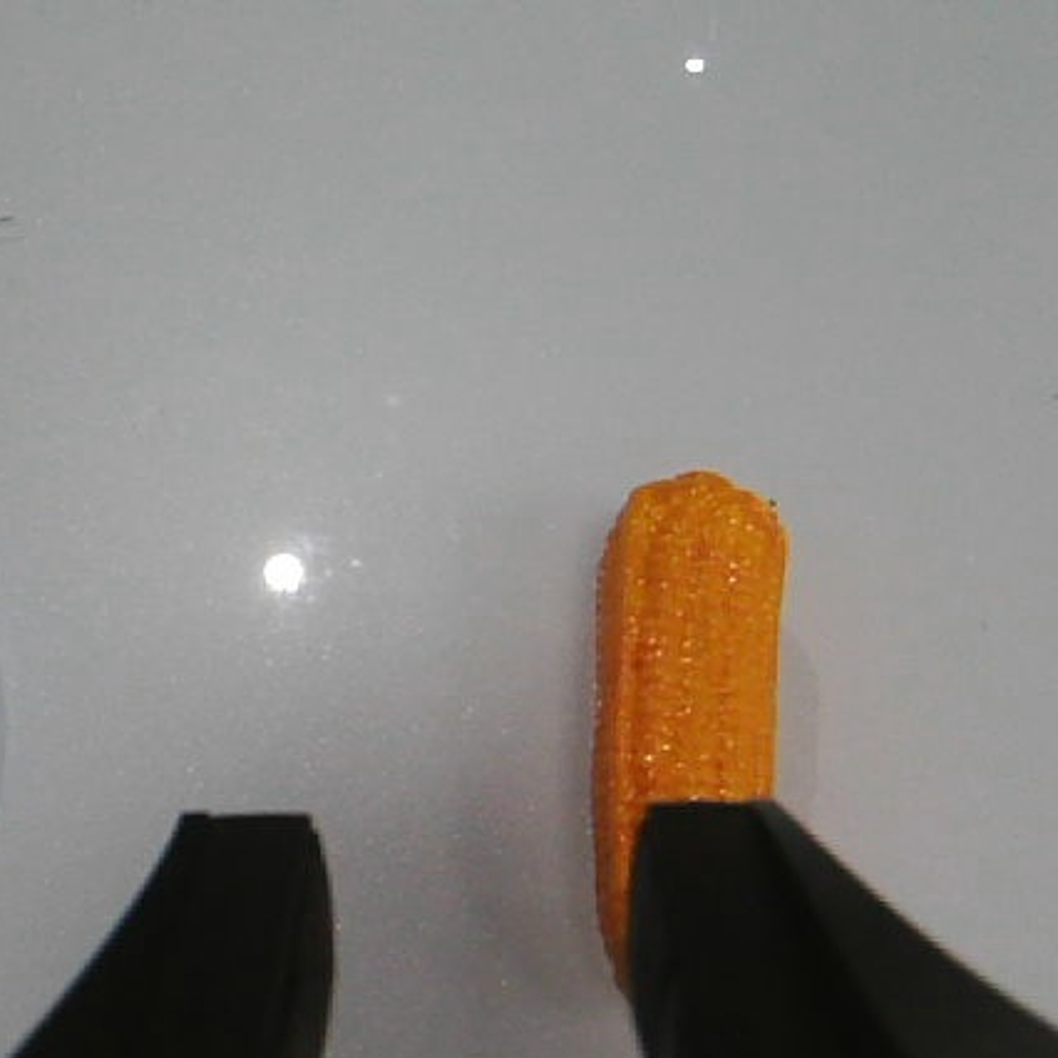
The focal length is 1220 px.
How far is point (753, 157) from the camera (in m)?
0.424
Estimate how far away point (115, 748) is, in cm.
32.0
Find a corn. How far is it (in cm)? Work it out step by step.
Location: (696, 552)
Opposite edges: (596, 726), (774, 736)
Apparent size = sqrt((774 - 596)^2 + (736 - 726)^2) = 178 px
Actual size: about 4.1 cm
Depth = focal length * actual size / apparent size = 1220 * 4.1 / 178 = 28.1 cm
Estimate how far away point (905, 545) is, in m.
0.343
